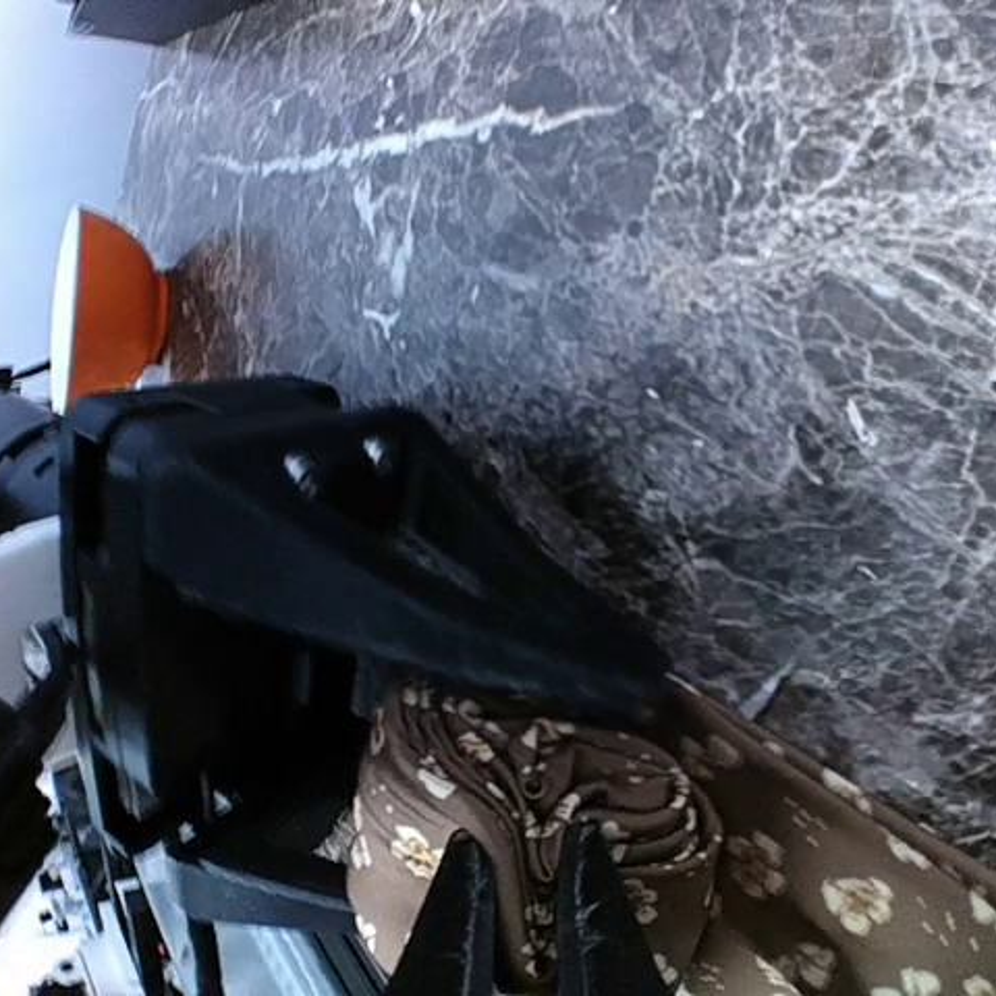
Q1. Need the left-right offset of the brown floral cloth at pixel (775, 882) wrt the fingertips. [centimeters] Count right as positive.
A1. 3.6

